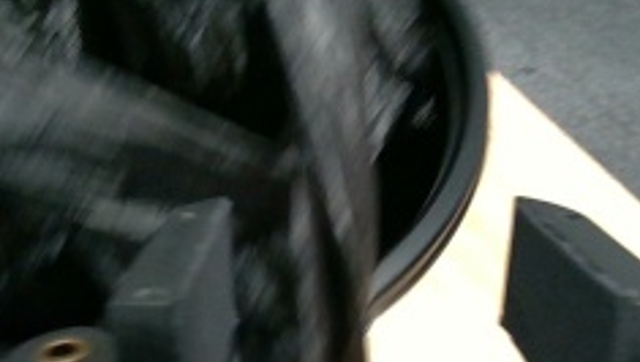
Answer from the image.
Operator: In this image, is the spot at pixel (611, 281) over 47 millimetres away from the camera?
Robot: Yes.
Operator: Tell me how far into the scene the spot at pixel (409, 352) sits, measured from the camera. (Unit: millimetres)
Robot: Roughly 432 millimetres.
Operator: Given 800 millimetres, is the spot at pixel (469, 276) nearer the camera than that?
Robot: Yes.
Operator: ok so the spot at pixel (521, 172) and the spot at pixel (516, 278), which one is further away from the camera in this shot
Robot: The spot at pixel (521, 172).
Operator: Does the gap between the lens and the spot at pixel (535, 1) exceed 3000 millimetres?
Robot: No.
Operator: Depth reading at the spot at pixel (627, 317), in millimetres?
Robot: Roughly 73 millimetres.
